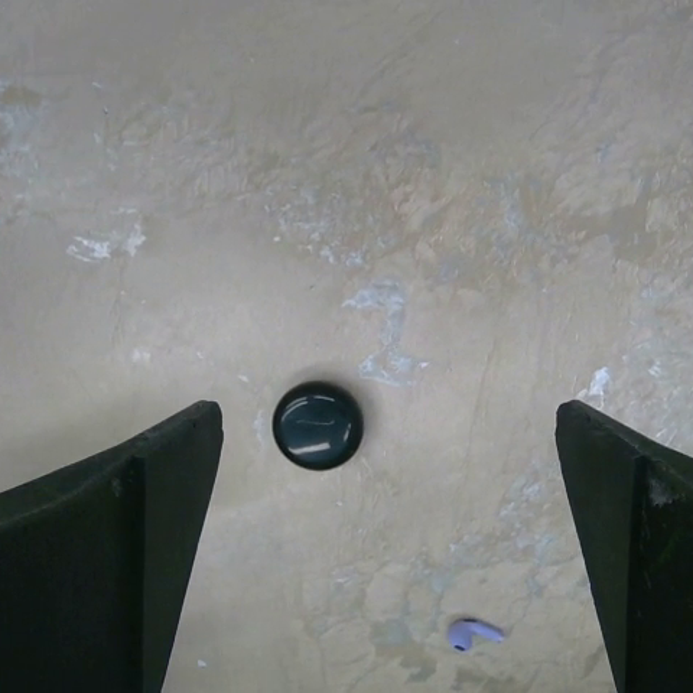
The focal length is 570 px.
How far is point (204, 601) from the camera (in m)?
0.346
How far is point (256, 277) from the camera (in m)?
0.304
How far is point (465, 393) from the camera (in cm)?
30.9
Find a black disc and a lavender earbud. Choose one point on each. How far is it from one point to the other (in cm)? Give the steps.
Black disc: pixel (318, 425), depth ≈ 29.7 cm
Lavender earbud: pixel (472, 633), depth ≈ 33.3 cm
Difference across the image ≈ 15.4 cm
Depth difference = 33.3 - 29.7 = 3.6 cm
Straight-line distance = √(difference across the image² + depth difference²) = √(15.4² + 3.6²) = 15.8 cm
